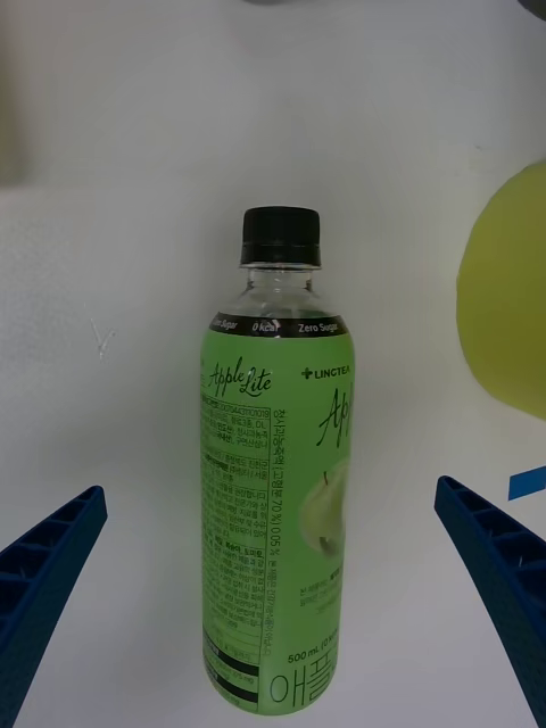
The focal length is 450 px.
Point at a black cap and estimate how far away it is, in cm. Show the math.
Location: (298, 236)
Endpoints: (244, 235), (319, 237)
Apparent size = sqrt((319 - 244)^2 + (237 - 235)^2) = 75 px
Actual size: about 2.9 cm
Distance from the camera = focal length * actual size / apparent size = 450 * 2.9 / 75 = 17.4 cm
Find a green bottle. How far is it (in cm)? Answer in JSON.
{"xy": [278, 385], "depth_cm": 15.6}
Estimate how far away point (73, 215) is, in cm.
17.6
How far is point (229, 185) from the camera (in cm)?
19.7
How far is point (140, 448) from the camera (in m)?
0.204
